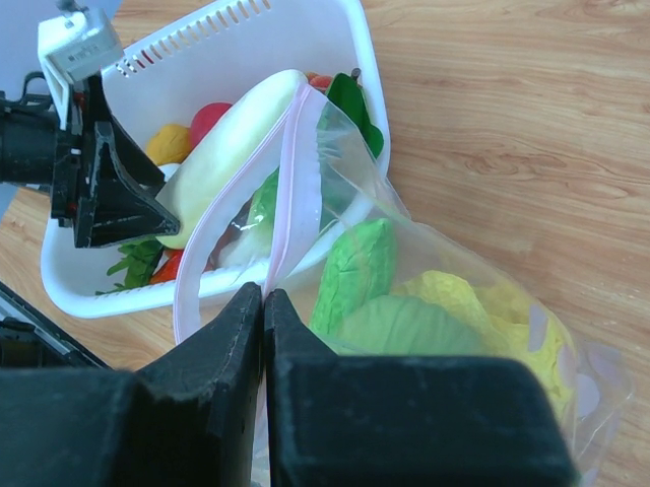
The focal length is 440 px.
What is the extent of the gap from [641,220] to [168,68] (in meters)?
0.466

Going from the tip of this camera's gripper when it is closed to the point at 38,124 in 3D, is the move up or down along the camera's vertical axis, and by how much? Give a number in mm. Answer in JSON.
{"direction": "up", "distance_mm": 97}

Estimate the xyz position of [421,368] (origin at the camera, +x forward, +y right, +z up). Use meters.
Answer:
(0.035, 0.007, -0.010)

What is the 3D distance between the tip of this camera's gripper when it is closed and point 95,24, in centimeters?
22.1

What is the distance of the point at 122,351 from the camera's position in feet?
1.671

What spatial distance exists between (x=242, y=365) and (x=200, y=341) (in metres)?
0.011

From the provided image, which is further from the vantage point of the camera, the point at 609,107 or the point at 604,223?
the point at 609,107

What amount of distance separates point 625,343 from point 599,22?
0.299m

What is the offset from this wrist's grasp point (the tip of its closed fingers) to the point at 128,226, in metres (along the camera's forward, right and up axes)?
(0.183, -0.135, 0.030)

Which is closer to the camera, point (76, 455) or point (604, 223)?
point (76, 455)

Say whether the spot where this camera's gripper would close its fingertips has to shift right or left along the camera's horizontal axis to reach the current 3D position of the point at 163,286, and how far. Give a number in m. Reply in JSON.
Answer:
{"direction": "left", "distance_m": 0.106}

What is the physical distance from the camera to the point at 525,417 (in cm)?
3.3

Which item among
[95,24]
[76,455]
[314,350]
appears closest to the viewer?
[76,455]

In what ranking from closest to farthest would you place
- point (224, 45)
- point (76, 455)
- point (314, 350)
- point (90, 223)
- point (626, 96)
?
point (76, 455) → point (314, 350) → point (90, 223) → point (626, 96) → point (224, 45)

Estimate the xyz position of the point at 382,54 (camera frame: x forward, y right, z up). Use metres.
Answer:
(0.512, 0.065, 0.220)

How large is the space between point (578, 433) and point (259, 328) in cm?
31.6

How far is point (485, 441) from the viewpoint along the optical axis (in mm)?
31

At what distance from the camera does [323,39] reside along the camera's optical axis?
428 mm

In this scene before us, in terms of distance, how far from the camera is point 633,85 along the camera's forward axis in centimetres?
40.7

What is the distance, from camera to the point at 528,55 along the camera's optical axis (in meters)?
0.450

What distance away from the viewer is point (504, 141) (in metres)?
0.430

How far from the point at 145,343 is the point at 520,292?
0.402m

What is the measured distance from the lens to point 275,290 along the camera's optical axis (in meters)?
0.136

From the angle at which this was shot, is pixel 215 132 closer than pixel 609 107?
Yes

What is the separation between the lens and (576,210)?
38.9 centimetres

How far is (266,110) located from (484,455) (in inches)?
13.47

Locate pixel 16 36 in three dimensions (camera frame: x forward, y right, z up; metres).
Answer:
(0.667, -0.512, 0.346)
